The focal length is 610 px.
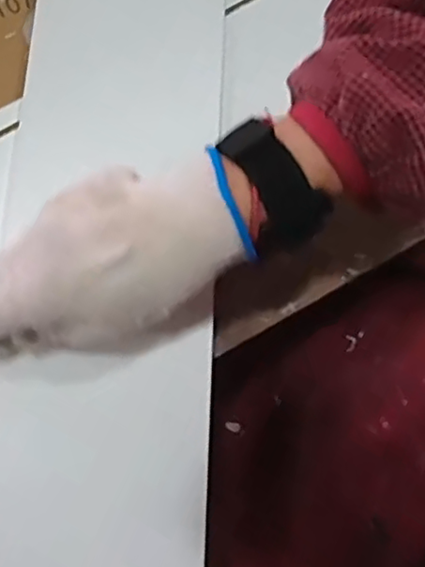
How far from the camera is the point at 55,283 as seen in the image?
0.260 metres

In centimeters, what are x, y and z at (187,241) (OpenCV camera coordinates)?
(-1.2, -1.9, 26.6)

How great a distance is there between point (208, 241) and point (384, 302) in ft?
0.863

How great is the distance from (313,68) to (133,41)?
0.148 m

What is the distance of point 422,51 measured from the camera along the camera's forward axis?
0.254 m

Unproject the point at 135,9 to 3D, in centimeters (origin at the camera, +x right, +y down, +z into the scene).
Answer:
(-5.0, -18.2, 38.8)

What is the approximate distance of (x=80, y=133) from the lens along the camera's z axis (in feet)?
1.188

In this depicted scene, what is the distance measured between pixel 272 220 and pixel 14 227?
0.155 meters

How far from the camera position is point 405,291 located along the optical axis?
1.606 feet

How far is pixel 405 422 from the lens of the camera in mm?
362

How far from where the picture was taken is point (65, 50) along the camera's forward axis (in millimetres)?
366

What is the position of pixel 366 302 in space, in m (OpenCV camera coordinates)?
(0.115, 0.012, 0.506)

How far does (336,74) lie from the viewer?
270 mm

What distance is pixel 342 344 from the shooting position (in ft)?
1.600

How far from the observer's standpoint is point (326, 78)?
0.273 meters

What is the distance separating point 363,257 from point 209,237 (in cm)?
17.7
